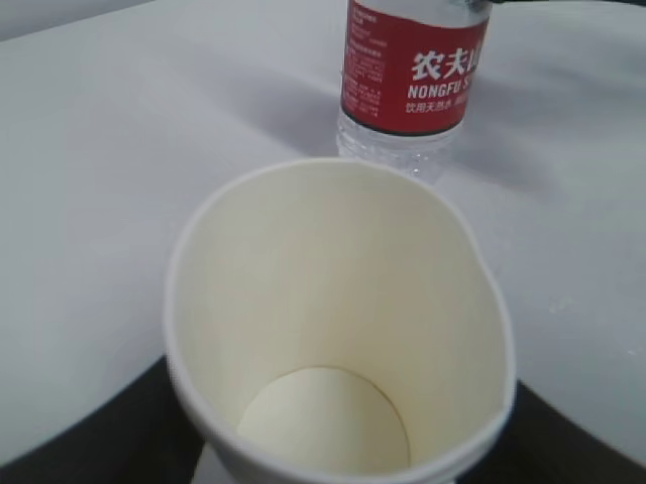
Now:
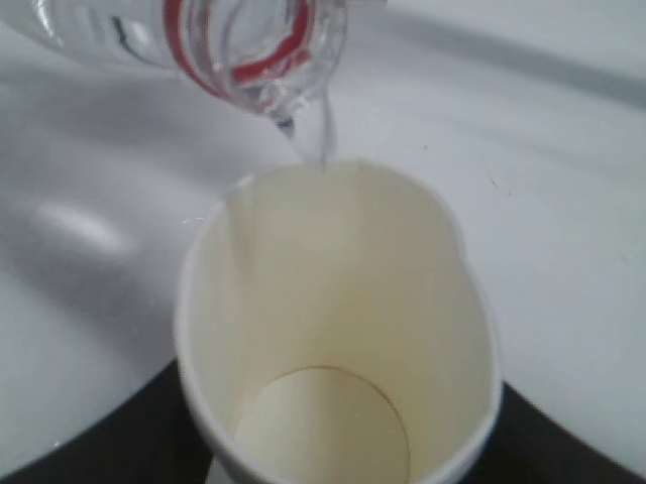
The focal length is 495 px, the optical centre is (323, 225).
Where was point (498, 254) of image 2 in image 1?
out of view
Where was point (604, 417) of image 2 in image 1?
out of view
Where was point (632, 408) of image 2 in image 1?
out of view
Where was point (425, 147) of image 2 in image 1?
out of view
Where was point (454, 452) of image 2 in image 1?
on the gripper
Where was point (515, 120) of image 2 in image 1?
out of view
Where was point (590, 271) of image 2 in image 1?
out of view
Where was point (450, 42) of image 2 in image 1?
out of view
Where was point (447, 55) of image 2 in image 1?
out of view
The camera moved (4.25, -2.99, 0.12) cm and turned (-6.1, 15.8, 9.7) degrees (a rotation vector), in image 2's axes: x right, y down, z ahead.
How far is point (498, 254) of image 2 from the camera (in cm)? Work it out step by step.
In image 1: out of view, so can't triangulate
Depth by eye ≈ 24.6 cm
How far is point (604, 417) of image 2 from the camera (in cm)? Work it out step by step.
In image 1: out of view, so can't triangulate
Depth by eye ≈ 18.9 cm
